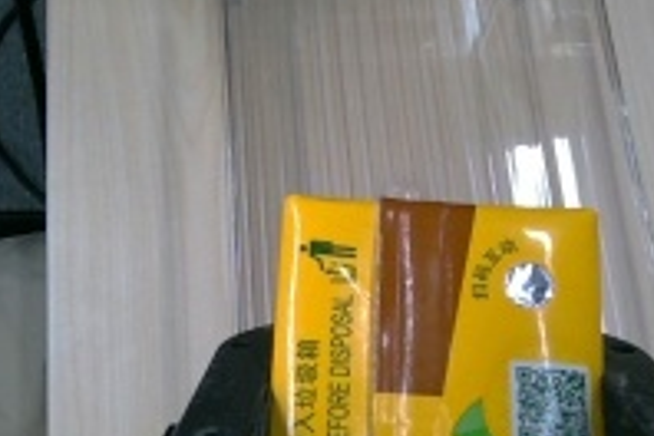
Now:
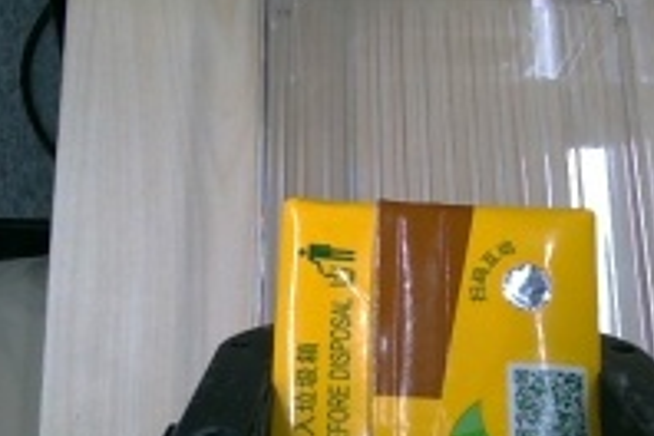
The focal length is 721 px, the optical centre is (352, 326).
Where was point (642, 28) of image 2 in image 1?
[537, 6]
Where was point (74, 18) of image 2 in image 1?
[53, 14]
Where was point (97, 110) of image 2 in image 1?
[79, 91]
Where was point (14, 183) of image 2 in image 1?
out of view
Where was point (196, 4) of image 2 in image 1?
out of view
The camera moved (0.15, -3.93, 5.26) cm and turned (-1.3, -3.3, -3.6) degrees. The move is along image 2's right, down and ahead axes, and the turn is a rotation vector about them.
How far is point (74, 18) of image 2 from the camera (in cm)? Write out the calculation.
In image 1: (53, 14)
Lens distortion: small
Corrected for the turn = (53, 14) rotated by (1.3, 3.3, 3.6) degrees = (118, -16)
Shift in x = 118 − 74 = 44 px
Pixels from centre = 118 − 352 = -234 px
Depth = (focal length × move right − pixels from centre × move ahead) ÷ shift = (721 × 0.15 − (-234) × 5.26) ÷ 44 = (108.15 − (-1230.84)) ÷ 44 = 1338.99 ÷ 44 = 30.4 cm
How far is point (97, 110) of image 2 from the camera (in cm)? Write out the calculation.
In image 1: (79, 91)
Lens distortion: small
Corrected for the turn = (79, 91) rotated by (1.3, 3.3, 3.6) degrees = (139, 62)
Shift in y = 62 − 110 = -48 px
Pixels from centre = 62 − 326 = -264 px
Depth = (focal length × move down − pixels from centre × move ahead) ÷ shift = (721 × (-3.93) − (-264) × 5.26) ÷ (-48) = (-2833.53 − (-1388.64)) ÷ (-48) = -1444.89 ÷ (-48) = 30.1 cm
